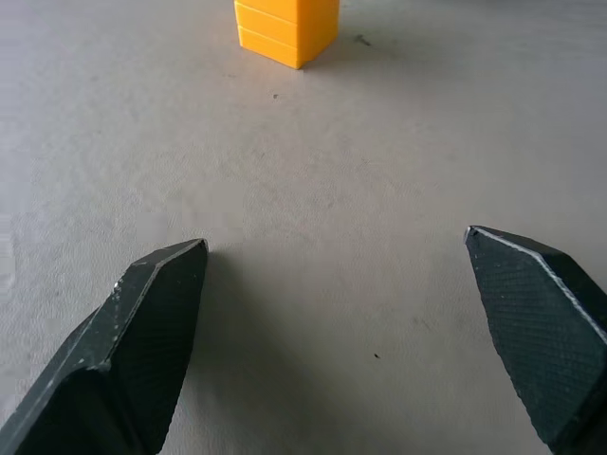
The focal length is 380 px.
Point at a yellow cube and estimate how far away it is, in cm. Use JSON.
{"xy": [285, 27], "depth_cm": 13.8}
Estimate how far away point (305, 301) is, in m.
0.09
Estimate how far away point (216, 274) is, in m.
0.10
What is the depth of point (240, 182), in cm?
11.9
